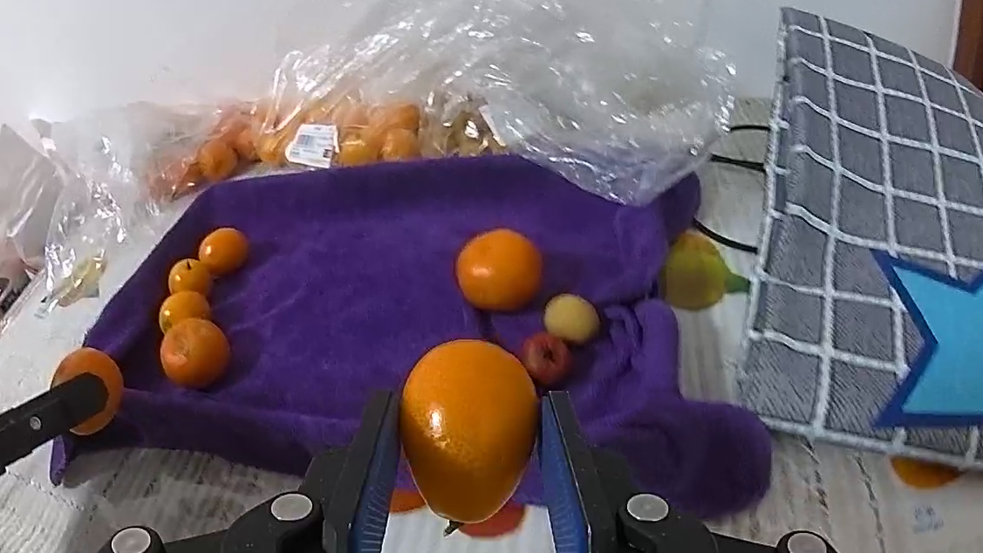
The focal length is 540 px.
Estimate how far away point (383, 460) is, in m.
0.097
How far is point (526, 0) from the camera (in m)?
0.342
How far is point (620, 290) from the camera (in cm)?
24.8
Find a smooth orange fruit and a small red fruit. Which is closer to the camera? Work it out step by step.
Smooth orange fruit: at (466, 398), depth ≈ 11.0 cm
Small red fruit: at (543, 351), depth ≈ 23.1 cm
Compare the depths: 11.0 < 23.1
Closer: smooth orange fruit
